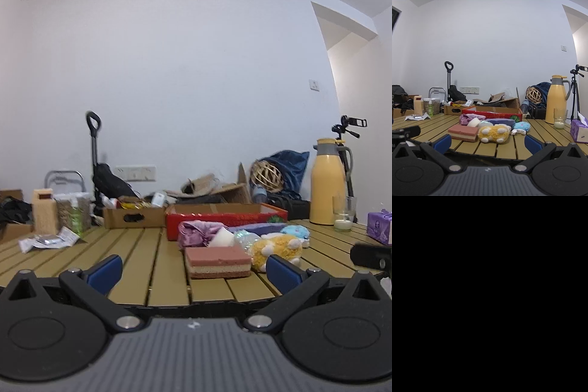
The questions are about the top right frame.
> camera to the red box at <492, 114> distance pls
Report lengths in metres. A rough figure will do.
~0.56m
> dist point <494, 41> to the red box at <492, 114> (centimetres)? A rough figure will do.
~114cm
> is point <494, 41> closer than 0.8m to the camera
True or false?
false
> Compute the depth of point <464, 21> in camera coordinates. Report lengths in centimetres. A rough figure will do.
~139cm
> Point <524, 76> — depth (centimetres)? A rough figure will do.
~131cm
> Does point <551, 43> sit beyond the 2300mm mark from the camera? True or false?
false
